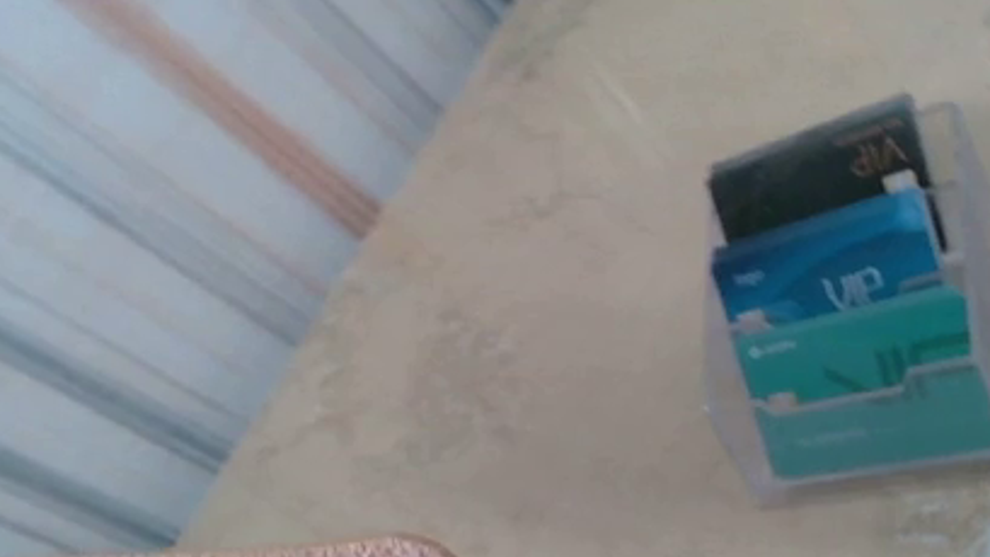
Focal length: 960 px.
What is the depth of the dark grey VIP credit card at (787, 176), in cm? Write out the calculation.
Real size ≈ 8.3 cm
Opposite edges: (712, 198), (917, 140)
Apparent size = √((917 - 712)² + (198 - 140)²) = 213 px
Distance from the camera = focal length × real size / apparent size = 960 × 8.3 / 213 = 37.4 cm
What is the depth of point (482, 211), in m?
0.639
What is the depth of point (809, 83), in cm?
49.9
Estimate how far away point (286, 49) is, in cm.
72.7
